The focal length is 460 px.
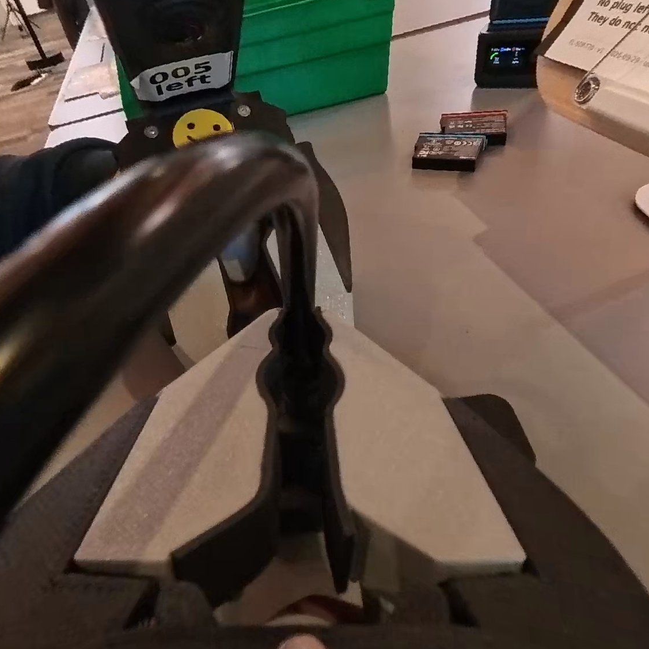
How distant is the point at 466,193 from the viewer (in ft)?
1.190

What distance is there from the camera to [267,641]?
5.0cm

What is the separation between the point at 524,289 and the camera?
0.276 meters

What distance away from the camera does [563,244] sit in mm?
302

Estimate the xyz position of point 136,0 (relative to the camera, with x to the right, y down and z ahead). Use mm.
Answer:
(-52, -89, 130)

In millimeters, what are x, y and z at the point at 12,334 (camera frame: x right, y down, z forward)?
(-29, 1, 42)

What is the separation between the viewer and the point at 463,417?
9.0cm

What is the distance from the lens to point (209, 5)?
0.142 m

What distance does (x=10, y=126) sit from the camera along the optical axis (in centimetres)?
325.6

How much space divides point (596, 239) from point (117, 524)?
319 mm

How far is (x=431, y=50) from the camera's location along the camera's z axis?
0.633 m

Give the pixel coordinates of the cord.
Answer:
(47,331)
